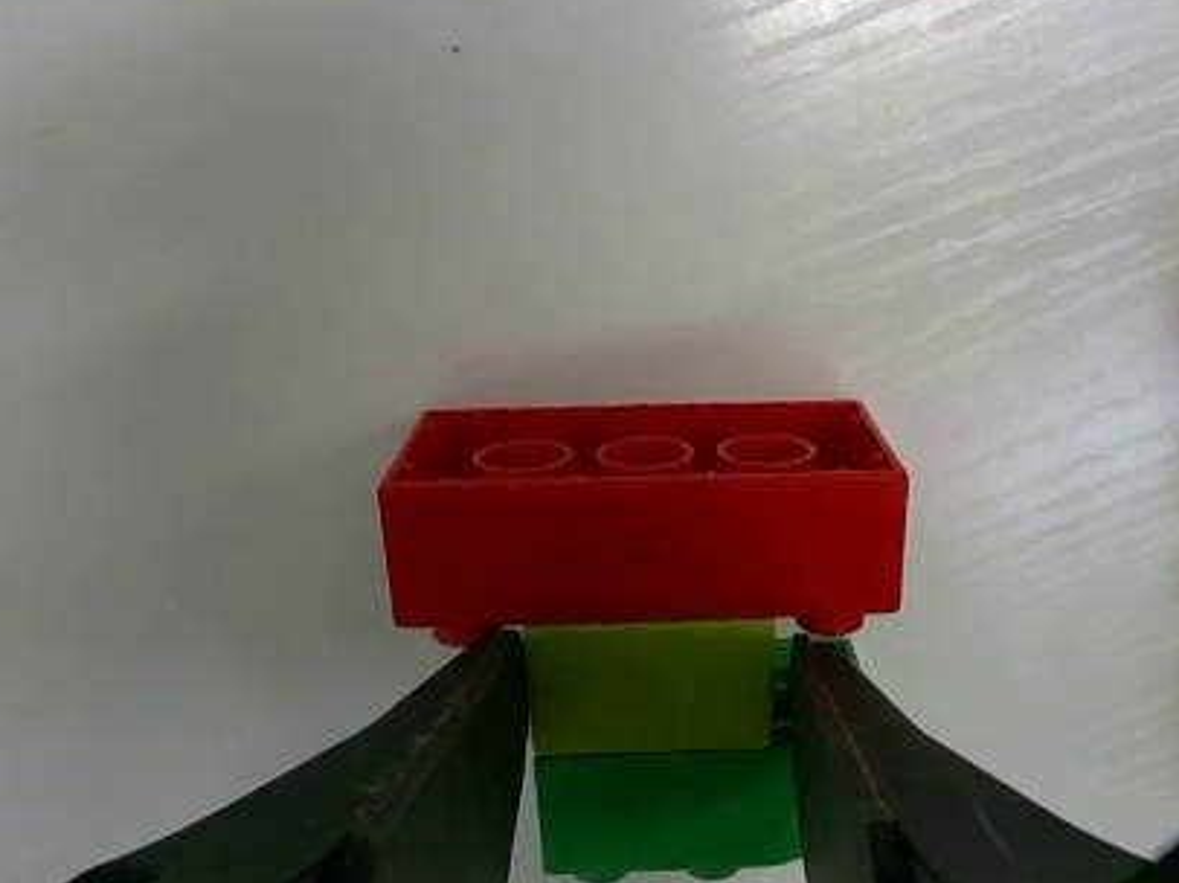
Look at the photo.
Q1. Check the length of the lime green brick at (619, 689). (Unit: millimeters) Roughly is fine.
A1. 31 mm.

